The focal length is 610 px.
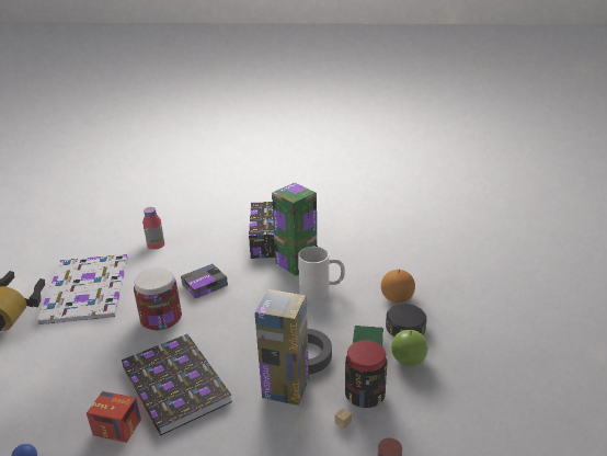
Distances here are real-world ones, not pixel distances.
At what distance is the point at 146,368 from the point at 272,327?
309mm

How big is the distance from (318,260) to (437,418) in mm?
464

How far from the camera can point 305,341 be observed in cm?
109.7

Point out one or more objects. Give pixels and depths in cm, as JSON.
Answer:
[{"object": "box", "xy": [114, 417], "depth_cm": 102.7}, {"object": "jar", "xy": [365, 374], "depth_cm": 105.5}]

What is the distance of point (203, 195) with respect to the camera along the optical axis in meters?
1.83

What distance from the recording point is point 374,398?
1.09 meters

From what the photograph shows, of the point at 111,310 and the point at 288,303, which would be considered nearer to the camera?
the point at 288,303

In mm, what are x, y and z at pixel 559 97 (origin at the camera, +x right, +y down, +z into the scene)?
(1058, -542, 2509)

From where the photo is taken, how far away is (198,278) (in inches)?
55.84

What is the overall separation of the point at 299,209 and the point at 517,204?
718mm

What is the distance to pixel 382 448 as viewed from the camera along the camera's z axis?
0.74 meters

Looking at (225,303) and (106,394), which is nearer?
(106,394)

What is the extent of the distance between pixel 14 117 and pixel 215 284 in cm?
150.2

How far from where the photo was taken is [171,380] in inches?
45.22

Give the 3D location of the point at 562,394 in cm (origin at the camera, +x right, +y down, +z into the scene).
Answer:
(48.1, 30.8, 111.7)

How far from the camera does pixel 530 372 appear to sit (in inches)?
45.96

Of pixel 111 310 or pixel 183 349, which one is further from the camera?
pixel 111 310

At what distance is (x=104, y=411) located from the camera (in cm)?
103.8
